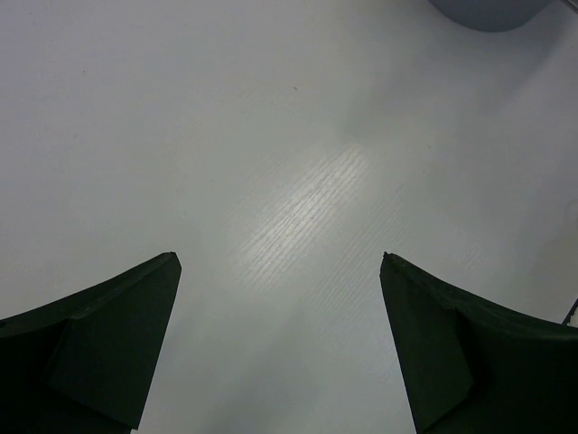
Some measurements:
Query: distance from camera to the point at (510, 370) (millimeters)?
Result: 61 millimeters
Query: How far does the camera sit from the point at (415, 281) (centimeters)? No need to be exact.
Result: 11 centimeters
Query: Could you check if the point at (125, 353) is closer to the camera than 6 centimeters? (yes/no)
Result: no
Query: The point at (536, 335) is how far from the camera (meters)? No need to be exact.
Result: 0.06 meters
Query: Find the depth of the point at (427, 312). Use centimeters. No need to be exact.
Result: 10 centimeters
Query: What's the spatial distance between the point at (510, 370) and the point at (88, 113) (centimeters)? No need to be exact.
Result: 42 centimeters
